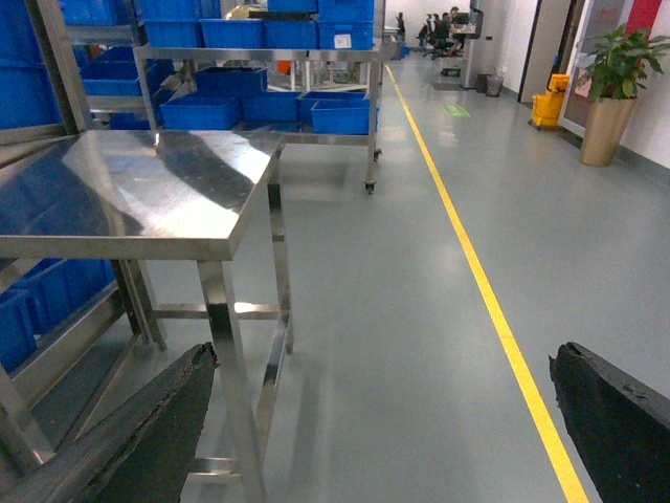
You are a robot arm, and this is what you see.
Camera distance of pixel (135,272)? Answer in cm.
132.9 centimetres or so.

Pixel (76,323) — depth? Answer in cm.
120.3 centimetres from the camera.

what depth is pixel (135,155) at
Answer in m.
Maybe 0.952 metres.

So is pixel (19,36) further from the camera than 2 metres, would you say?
no

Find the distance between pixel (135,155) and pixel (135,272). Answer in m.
~0.504 metres

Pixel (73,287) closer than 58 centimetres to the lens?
no

